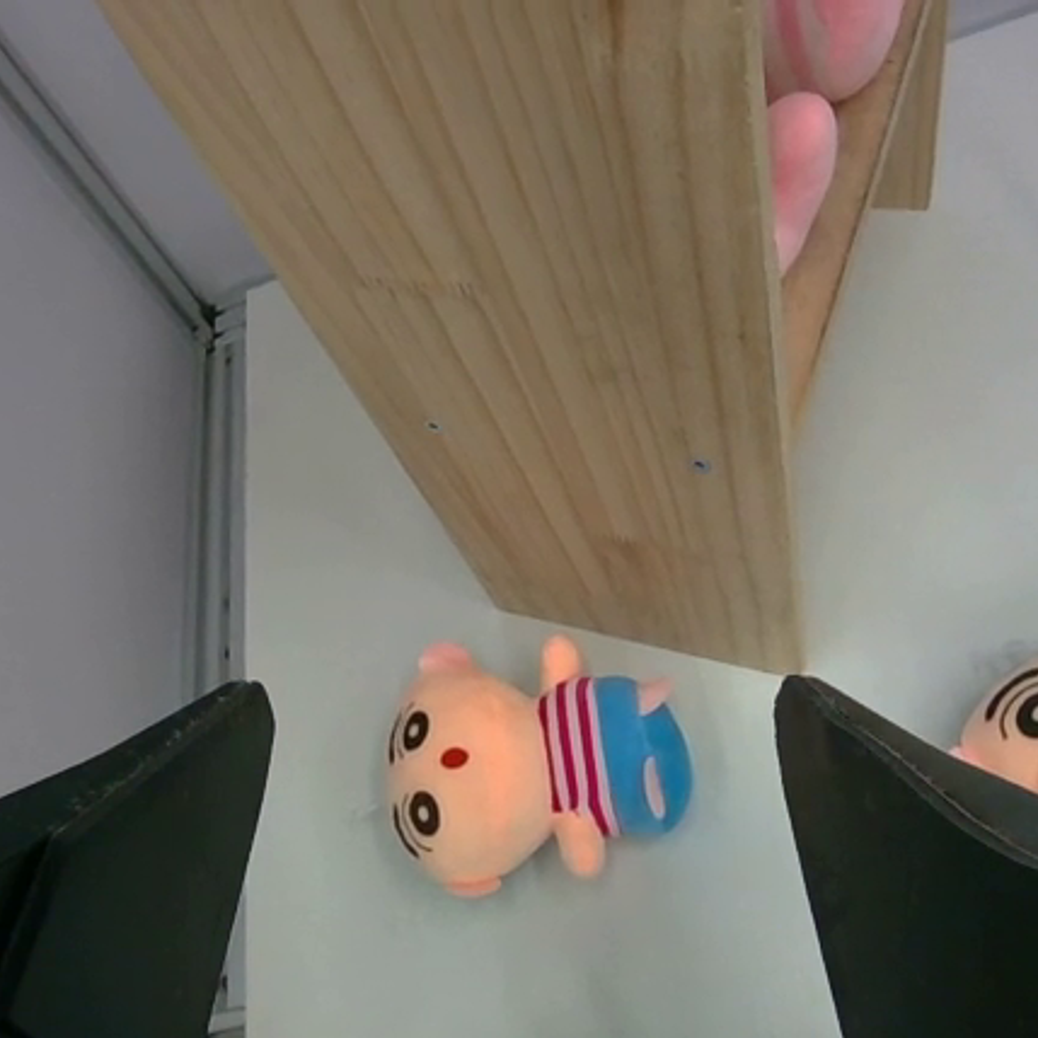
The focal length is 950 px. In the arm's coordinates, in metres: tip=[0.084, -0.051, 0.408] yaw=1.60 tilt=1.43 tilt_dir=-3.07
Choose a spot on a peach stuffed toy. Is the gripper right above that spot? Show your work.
Peach stuffed toy: pixel (497, 768)
Going straight down, the gripper lands at: (751, 1018)
Offset right in the image ≈ -0.106 m
Offset up in the image ≈ 0.111 m
Image right, in the arm's axes = (cos(yaw), sin(yaw)) = (cos(1.60), sin(1.60)) = (-0.029, 1.000)
Image up, in the arm's axes = (-sin(yaw), cos(yaw)) = (-1.000, -0.029)
Move = offset right × image right + offset up × image up = -0.106 × (-0.029, 1.000) + 0.111 × (-1.000, -0.029) = (-0.108, -0.109) m
New position = tip + move = (0.084, -0.051) + (-0.108, -0.109) = (-0.024, -0.160) m
Distance to move = √((-0.108)² + (-0.109)²) = 0.153 m
Lined up (within 0.02 m)? 0.153 ≥ 0.02, so no
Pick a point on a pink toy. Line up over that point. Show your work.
Pink toy: pixel (826, 47)
Going straight down, the gripper lands at: (751, 1018)
Offset right in the image ≈ 0.100 m
Offset up in the image ≈ 0.344 m
Image right, in the arm's axes = (cos(yaw), sin(yaw)) = (cos(1.60), sin(1.60)) = (-0.029, 1.000)
Image up, in the arm's axes = (-sin(yaw), cos(yaw)) = (-1.000, -0.029)
Move = offset right × image right + offset up × image up = 0.100 × (-0.029, 1.000) + 0.344 × (-1.000, -0.029) = (-0.347, 0.090) m
New position = tip + move = (0.084, -0.051) + (-0.347, 0.090) = (-0.263, 0.039) m
Distance to move = √((-0.347)² + 0.090²) = 0.358 m
Lined up to begin with (within 0.02 m)? 0.358 ≥ 0.02, so no
